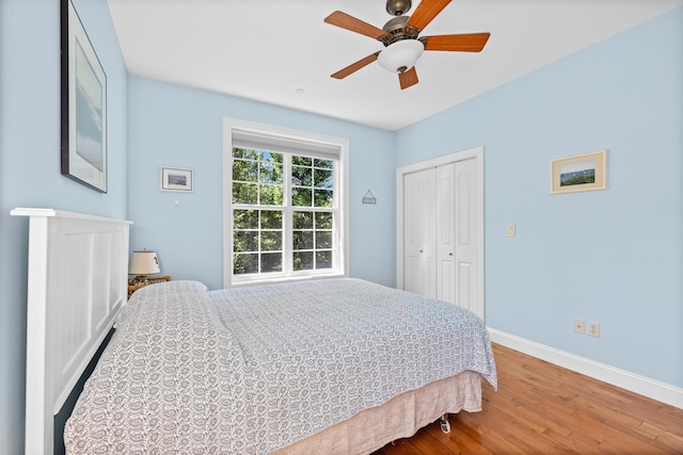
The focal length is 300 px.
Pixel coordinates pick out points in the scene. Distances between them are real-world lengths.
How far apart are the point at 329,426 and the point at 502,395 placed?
1514mm

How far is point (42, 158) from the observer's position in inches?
40.2

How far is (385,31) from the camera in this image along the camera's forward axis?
1769 mm

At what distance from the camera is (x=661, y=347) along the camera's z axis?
2121 mm

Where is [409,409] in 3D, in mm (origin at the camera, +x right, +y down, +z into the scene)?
(357, 961, 1579)

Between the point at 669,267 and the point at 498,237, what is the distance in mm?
1254

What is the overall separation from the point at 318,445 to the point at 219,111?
126 inches

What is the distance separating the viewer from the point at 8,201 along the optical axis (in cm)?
83

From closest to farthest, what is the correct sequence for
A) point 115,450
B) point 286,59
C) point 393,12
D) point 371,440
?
point 115,450 → point 371,440 → point 393,12 → point 286,59

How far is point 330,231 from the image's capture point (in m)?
4.16

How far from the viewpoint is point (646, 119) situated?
2.19 m

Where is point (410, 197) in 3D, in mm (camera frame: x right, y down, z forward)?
(996, -432, 4340)

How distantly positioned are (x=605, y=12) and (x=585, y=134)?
2.83 ft

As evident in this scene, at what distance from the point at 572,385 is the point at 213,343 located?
2.66 metres

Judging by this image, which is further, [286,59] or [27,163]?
[286,59]

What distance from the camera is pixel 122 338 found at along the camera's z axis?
3.60 feet

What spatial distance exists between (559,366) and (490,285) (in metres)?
0.90

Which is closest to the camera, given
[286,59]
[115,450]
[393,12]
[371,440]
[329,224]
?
[115,450]

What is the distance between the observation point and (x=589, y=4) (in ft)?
6.58

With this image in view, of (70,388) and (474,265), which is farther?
(474,265)

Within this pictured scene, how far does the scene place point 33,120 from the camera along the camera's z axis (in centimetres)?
96

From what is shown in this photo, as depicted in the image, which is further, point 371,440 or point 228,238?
point 228,238

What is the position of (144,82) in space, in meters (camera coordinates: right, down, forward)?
(-1.92, -1.41, 2.92)
